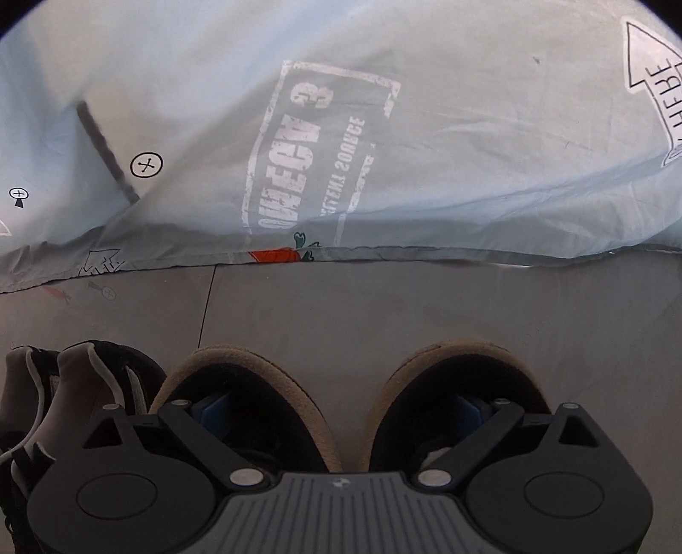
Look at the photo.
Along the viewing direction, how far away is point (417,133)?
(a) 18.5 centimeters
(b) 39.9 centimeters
(a) 18.5 centimeters
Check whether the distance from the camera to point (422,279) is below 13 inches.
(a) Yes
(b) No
(a) Yes
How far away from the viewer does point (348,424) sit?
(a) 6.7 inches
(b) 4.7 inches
(a) 6.7 inches
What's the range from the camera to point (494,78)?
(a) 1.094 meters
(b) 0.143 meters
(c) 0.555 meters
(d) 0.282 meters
(b) 0.143 meters
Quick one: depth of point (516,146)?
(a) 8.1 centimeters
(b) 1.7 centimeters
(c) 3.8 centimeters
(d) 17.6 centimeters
(d) 17.6 centimeters
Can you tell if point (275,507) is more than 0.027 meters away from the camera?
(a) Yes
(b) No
(a) Yes
